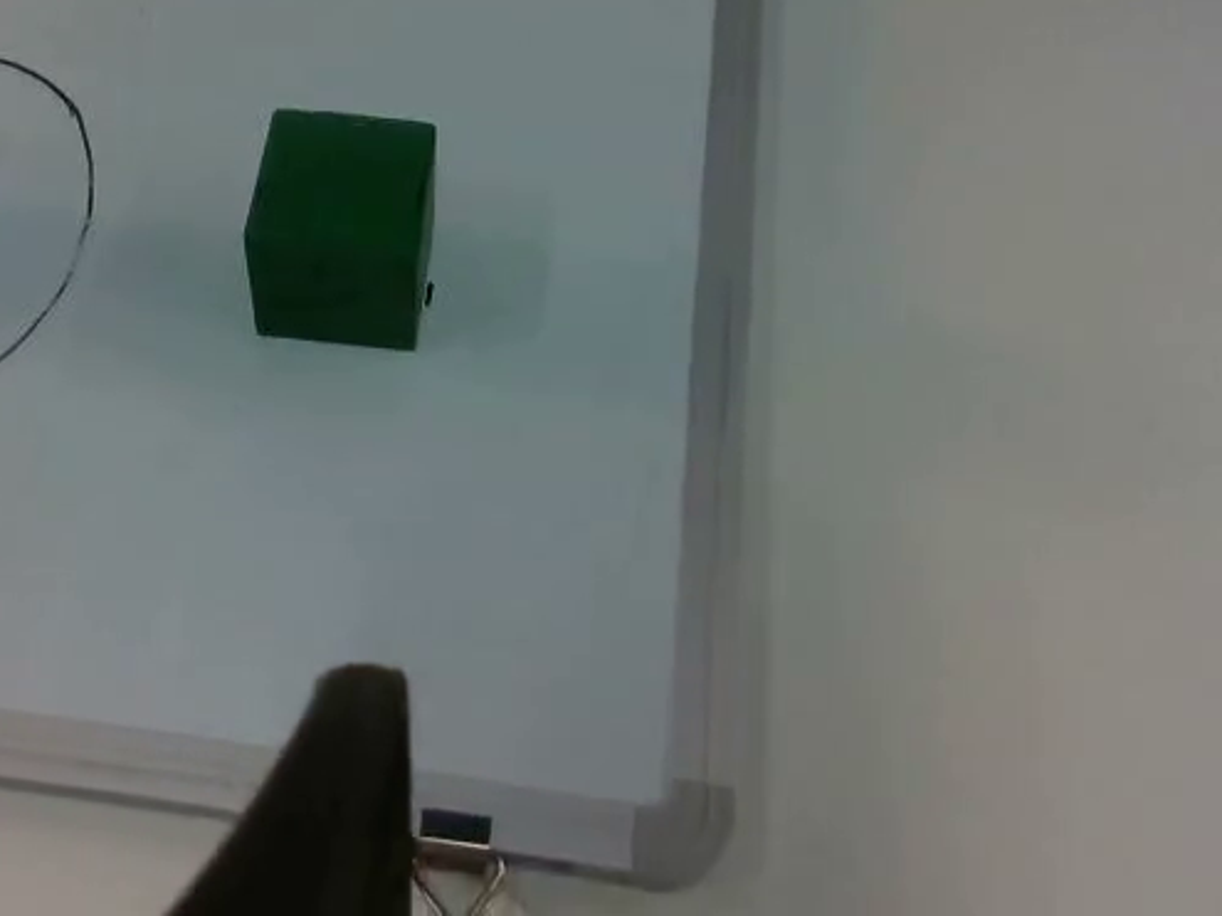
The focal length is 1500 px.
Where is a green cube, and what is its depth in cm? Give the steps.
Position in the image: (341, 201)
Edges: (326, 339), (351, 118)
Apparent span = sqrt((351 - 326)**2 + (339 - 118)**2) = 222 px
True span ~ 6.6 cm
Depth = focal length * true span / apparent span = 1500 * 6.6 / 222 = 44.6 cm
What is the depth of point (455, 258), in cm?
47.4
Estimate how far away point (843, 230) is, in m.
0.487
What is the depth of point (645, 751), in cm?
38.4
